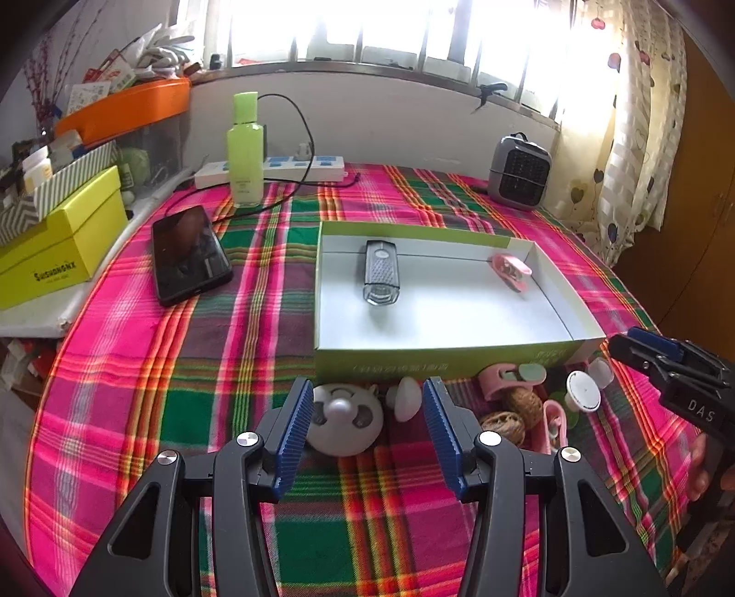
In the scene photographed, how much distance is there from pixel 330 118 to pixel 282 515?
654 mm

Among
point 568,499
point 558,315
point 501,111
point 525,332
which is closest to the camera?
point 568,499

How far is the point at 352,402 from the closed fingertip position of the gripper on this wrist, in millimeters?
19

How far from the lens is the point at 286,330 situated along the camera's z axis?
197mm

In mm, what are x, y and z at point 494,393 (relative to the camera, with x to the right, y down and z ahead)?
(84, 53, 167)

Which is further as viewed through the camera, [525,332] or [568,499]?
[525,332]

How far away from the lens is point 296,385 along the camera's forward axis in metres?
0.110

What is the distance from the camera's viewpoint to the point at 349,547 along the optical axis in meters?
0.105

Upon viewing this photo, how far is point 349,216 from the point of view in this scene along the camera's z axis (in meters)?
0.330

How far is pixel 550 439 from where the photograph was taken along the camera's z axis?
0.461ft

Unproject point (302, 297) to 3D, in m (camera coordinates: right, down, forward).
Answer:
(-0.052, -0.012, 0.223)

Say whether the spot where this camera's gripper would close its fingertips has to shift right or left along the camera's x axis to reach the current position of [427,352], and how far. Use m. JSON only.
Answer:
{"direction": "right", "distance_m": 0.034}

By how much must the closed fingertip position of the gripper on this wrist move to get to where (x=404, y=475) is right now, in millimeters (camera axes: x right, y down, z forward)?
(20, 55, 5)

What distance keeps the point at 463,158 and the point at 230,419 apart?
2.349 feet

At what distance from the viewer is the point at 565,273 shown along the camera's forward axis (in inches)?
12.37

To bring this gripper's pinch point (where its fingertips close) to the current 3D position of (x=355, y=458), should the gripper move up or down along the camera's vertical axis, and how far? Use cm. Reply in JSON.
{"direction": "down", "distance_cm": 4.5}

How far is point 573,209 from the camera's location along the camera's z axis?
0.610m

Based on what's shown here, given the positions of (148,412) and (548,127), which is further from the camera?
(548,127)

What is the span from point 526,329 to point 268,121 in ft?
1.994

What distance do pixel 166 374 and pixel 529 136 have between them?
2.875 ft

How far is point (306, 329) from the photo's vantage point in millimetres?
200

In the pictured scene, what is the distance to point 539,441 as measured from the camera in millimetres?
141

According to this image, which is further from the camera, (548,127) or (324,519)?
(548,127)

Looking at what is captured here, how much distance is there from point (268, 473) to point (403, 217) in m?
0.331

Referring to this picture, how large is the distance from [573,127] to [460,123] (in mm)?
344

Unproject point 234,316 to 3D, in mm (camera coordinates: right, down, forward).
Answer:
(-103, 3, 201)

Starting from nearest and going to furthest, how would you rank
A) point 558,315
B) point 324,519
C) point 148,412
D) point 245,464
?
point 245,464
point 324,519
point 148,412
point 558,315
